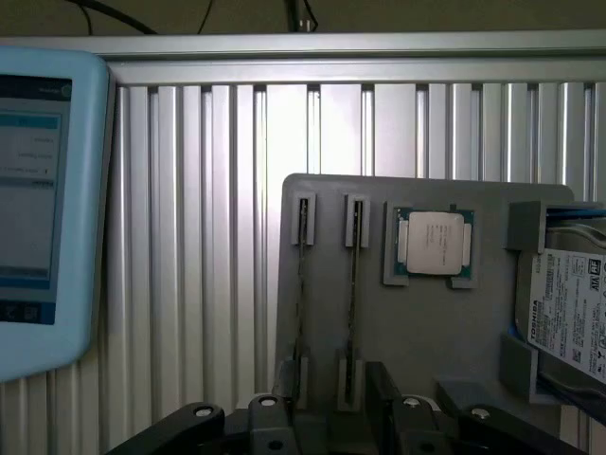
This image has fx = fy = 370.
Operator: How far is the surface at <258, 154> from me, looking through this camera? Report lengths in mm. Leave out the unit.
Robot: 276
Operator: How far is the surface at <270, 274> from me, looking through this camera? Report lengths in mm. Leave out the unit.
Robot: 276
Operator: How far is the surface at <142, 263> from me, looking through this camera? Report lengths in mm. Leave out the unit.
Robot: 278
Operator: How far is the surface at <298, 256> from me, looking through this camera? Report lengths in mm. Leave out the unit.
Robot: 268
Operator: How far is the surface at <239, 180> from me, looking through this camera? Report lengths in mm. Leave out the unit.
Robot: 276
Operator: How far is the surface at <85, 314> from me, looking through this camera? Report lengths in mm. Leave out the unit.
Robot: 244
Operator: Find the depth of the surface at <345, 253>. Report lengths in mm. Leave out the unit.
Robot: 267
